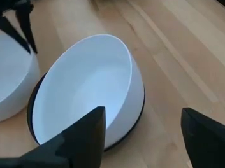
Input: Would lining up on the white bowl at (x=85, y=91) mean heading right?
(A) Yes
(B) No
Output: (B) No
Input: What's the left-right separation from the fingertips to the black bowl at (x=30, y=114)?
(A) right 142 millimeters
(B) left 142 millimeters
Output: (B) left 142 millimeters
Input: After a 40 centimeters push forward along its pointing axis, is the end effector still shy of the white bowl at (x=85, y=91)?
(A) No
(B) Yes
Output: (A) No
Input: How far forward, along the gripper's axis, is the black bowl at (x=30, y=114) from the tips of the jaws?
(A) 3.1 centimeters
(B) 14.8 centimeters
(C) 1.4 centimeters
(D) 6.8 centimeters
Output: (B) 14.8 centimeters
